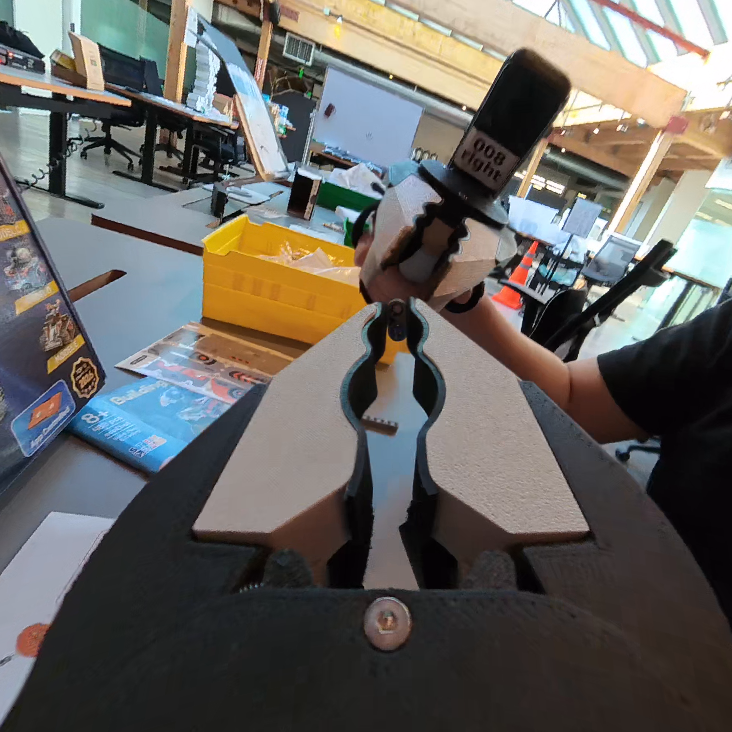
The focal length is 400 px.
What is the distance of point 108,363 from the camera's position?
1.360 ft

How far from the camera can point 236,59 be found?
124.8cm

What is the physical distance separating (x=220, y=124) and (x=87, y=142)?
135.9cm

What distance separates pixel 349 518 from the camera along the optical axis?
0.075 metres

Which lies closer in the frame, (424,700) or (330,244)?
(424,700)

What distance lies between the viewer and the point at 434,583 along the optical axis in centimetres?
29.0

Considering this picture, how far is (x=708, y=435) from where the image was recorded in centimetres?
34.8

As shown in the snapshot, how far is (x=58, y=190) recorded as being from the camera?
2.867m

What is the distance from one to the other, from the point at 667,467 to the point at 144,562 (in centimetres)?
46.9

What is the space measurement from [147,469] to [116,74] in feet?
18.216

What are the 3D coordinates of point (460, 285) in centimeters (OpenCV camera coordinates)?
(4.7, -4.0, 18.9)

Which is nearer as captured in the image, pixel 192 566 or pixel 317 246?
pixel 192 566

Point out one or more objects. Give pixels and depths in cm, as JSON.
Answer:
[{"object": "short grey beam", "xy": [379, 423], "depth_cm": 44.4}, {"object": "yellow parts bin", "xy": [273, 294], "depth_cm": 52.7}]

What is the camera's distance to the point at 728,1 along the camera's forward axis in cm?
426.1

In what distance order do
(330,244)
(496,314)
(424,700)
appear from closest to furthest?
(424,700) → (496,314) → (330,244)

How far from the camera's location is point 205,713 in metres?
0.047

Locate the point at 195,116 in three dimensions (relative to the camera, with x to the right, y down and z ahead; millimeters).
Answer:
(-1544, -2321, 3739)

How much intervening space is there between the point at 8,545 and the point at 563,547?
0.307 meters
